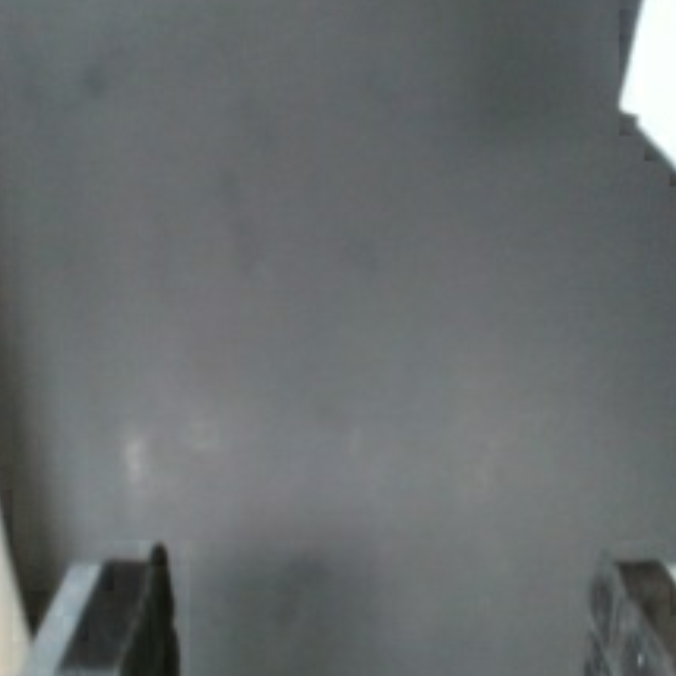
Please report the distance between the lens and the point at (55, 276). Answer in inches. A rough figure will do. 5 inches.
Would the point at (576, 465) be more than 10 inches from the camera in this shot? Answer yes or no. No.
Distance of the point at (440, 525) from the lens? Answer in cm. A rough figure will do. 14 centimeters.
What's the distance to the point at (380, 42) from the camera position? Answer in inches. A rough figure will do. 4 inches.
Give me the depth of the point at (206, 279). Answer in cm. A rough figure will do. 13 centimeters.
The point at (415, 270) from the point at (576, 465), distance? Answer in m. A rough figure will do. 0.05 meters.
